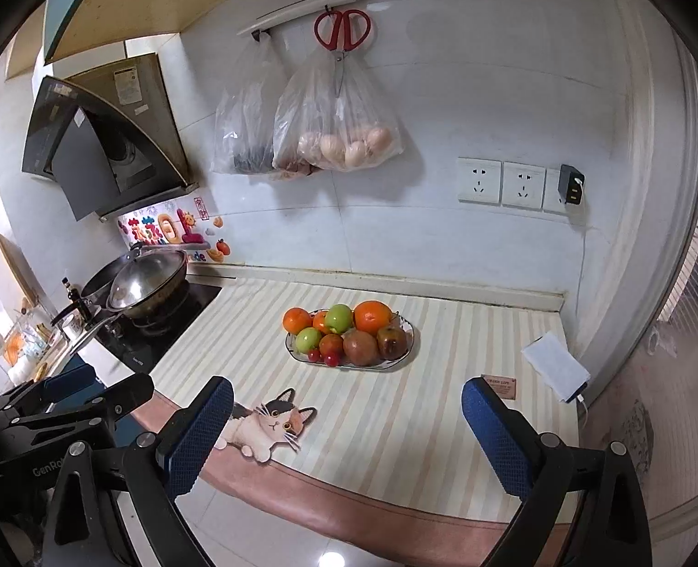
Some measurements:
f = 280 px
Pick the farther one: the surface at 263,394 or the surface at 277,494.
surface at 263,394
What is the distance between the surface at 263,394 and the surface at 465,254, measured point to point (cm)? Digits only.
52.4
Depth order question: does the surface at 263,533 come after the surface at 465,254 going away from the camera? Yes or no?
yes
